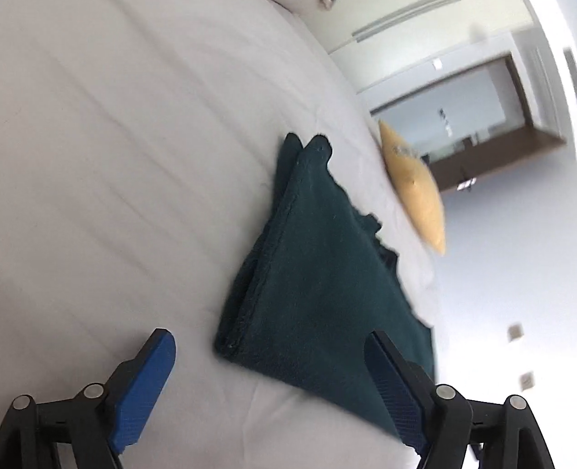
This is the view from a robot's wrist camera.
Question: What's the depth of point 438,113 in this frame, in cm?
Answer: The camera is 327.4 cm from point 438,113.

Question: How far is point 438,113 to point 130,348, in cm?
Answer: Roughly 421.3 cm.

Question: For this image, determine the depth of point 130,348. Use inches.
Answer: Approximately 3.7 in.

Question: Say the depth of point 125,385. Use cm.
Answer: It's roughly 6.2 cm from the lens.

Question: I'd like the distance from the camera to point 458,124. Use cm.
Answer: 333.0 cm, roughly.

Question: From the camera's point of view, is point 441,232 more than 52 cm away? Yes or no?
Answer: yes

